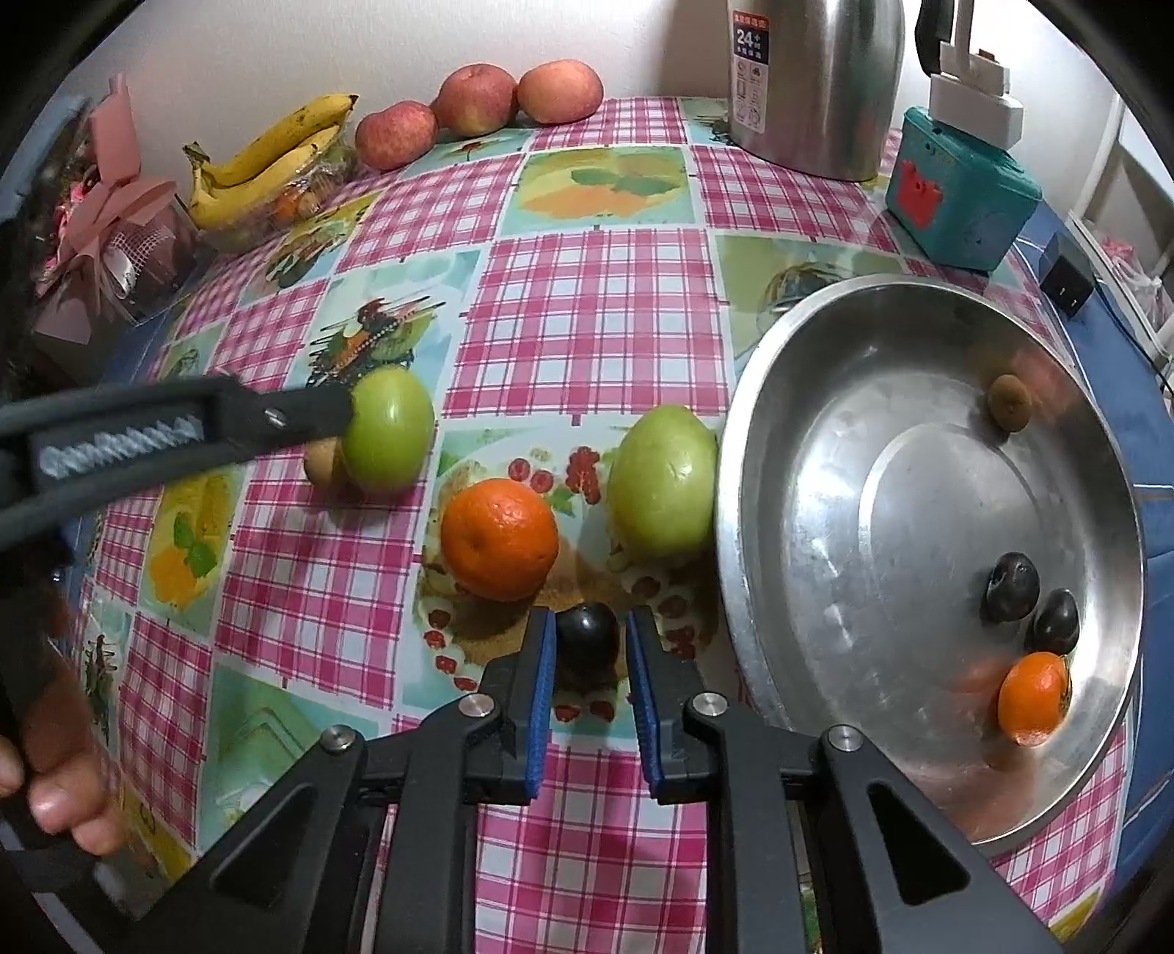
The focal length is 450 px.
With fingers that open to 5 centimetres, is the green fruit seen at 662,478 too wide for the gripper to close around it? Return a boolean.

false

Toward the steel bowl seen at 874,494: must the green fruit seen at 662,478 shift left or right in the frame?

right

